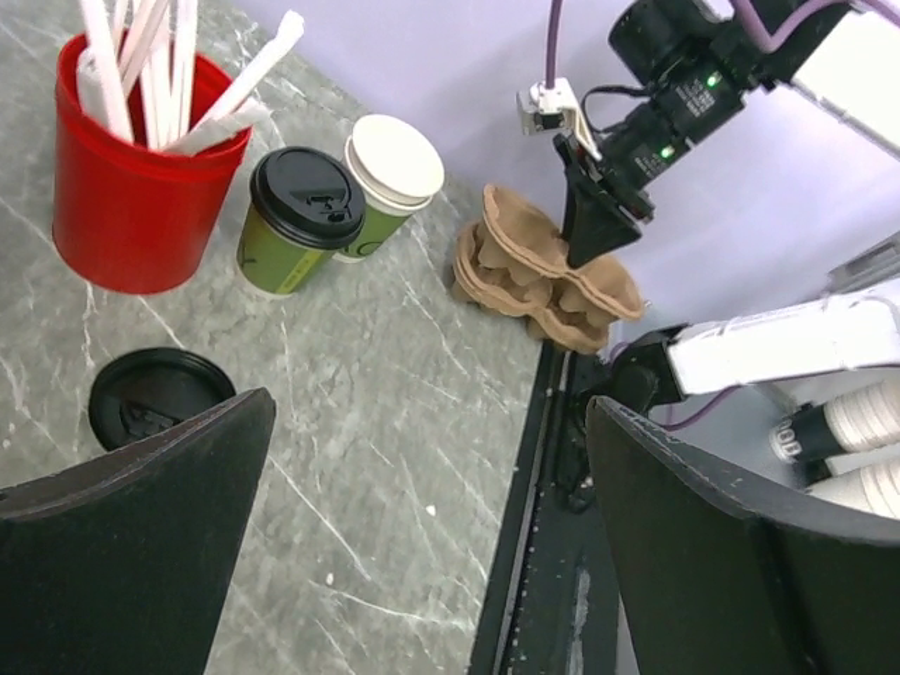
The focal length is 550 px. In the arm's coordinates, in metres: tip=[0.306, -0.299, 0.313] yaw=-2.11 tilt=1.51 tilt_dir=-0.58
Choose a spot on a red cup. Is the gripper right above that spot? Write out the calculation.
Red cup: pixel (135, 210)
Spot straight below the gripper: (207, 589)
Gap right in the picture ≈ -0.115 m
Gap up in the picture ≈ 0.194 m
Picture right, in the arm's axes = (cos(yaw), sin(yaw)) = (cos(-2.11), sin(-2.11)) = (-0.513, -0.858)
Picture up, in the arm's axes = (-sin(yaw), cos(yaw)) = (0.858, -0.513)
Move = gap right × picture right + gap up × picture up = -0.115 × (-0.513, -0.858) + 0.194 × (0.858, -0.513) = (0.225, -0.001) m
Goal = tip + move = (0.306, -0.299) + (0.225, -0.001) = (0.531, -0.300) m
Distance to move = √(0.225² + (-0.001)²) = 0.225 m
Lined up (within 0.02 m)? 0.225 ≥ 0.02, so no
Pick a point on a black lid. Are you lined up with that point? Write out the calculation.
Black lid: pixel (151, 390)
Spot straight below the gripper: (207, 589)
Gap right in the picture ≈ -0.072 m
Gap up in the picture ≈ 0.119 m
Picture right, in the arm's axes = (cos(yaw), sin(yaw)) = (cos(-2.11), sin(-2.11)) = (-0.513, -0.858)
Picture up, in the arm's axes = (-sin(yaw), cos(yaw)) = (0.858, -0.513)
Move = gap right × picture right + gap up × picture up = -0.072 × (-0.513, -0.858) + 0.119 × (0.858, -0.513) = (0.139, 0.001) m
Goal = tip + move = (0.306, -0.299) + (0.139, 0.001) = (0.445, -0.298) m
Distance to move = √(0.139² + 0.001²) = 0.139 m
Lined up (within 0.02 m)? 0.139 ≥ 0.02, so no
